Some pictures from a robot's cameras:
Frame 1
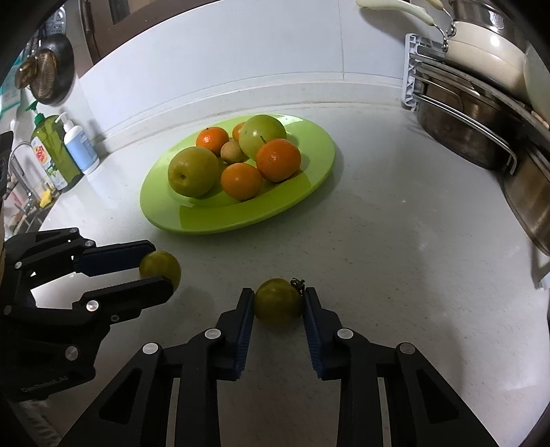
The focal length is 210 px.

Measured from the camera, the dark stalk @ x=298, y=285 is 120 millimetres away.
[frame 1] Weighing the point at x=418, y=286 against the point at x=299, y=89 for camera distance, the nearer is the point at x=418, y=286.
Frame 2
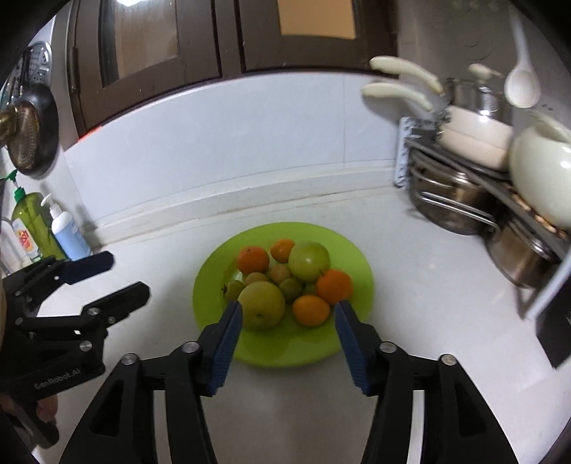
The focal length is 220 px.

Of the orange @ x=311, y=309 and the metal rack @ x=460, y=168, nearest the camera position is the orange.
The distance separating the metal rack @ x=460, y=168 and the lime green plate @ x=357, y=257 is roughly 229 millimetres.
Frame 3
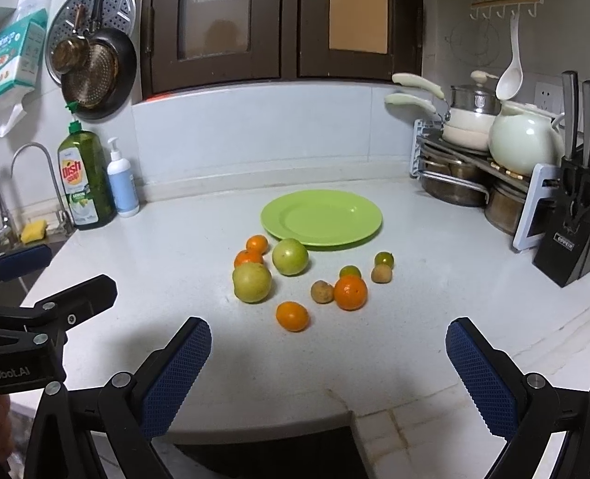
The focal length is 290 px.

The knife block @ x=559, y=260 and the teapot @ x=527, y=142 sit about 208 millimetres from each other.
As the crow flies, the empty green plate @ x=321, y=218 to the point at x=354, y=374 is 333 millimetres.
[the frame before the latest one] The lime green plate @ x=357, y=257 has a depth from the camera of 277 millimetres.
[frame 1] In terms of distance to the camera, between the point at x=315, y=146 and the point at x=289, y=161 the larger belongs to the point at x=315, y=146.
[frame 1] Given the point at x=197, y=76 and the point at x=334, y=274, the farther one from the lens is the point at x=197, y=76.
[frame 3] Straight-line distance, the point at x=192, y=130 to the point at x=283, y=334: 527 millimetres.
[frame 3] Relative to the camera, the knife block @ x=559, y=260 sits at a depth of 314 millimetres.
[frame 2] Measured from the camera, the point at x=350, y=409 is 155 millimetres away.
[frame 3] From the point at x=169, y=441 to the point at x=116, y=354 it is 129 millimetres.
